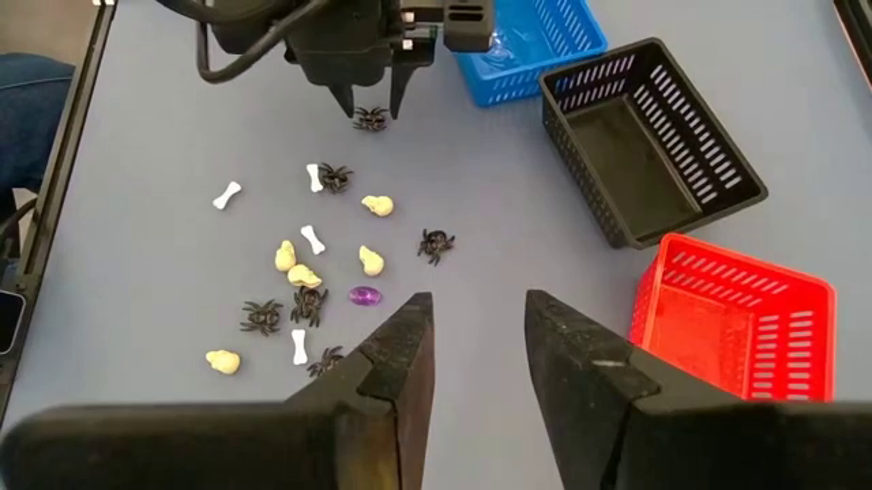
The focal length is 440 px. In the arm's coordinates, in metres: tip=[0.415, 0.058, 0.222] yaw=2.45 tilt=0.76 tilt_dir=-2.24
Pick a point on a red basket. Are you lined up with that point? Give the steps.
Red basket: pixel (733, 315)
Spot straight below the gripper: (453, 390)
Gap right in the image ≈ 0.214 m
Gap up in the image ≈ 0.055 m
Image right, in the arm's axes = (cos(yaw), sin(yaw)) = (cos(2.45), sin(2.45)) = (-0.770, 0.638)
Image up, in the arm's axes = (-sin(yaw), cos(yaw)) = (-0.638, -0.770)
Move = gap right · image right + gap up · image up = 0.214 · (-0.770, 0.638) + 0.055 · (-0.638, -0.770) = (-0.200, 0.094) m
Goal = tip + move = (0.415, 0.058) + (-0.200, 0.094) = (0.215, 0.152) m
Distance to move = √((-0.200)² + 0.094²) = 0.221 m
Lined up (within 0.02 m)? 0.221 ≥ 0.02, so no
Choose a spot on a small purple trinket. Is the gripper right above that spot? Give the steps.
Small purple trinket: pixel (364, 294)
Spot straight below the gripper: (453, 390)
Gap right in the image ≈ -0.067 m
Gap up in the image ≈ 0.068 m
Image right, in the arm's axes = (cos(yaw), sin(yaw)) = (cos(2.45), sin(2.45)) = (-0.770, 0.638)
Image up, in the arm's axes = (-sin(yaw), cos(yaw)) = (-0.638, -0.770)
Move = gap right · image right + gap up · image up = -0.067 · (-0.770, 0.638) + 0.068 · (-0.638, -0.770) = (0.008, -0.095) m
Goal = tip + move = (0.415, 0.058) + (0.008, -0.095) = (0.423, -0.037) m
Distance to move = √(0.008² + (-0.095)²) = 0.095 m
Lined up (within 0.02 m)? 0.095 ≥ 0.02, so no
